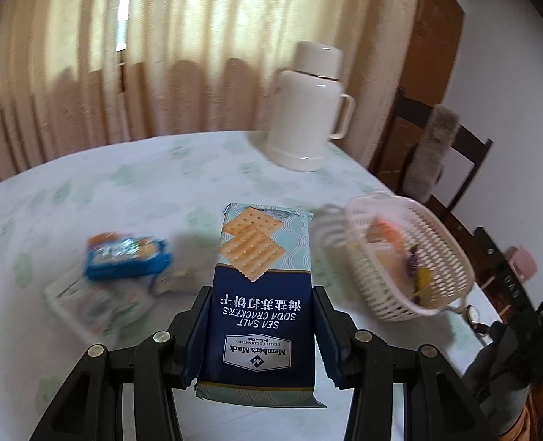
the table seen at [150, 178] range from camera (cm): 34.5
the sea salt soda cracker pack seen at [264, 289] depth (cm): 11.1
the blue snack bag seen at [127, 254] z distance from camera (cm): 20.5
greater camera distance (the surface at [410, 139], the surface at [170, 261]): surface at [410, 139]
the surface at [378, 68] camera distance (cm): 90.8
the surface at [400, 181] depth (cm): 79.8
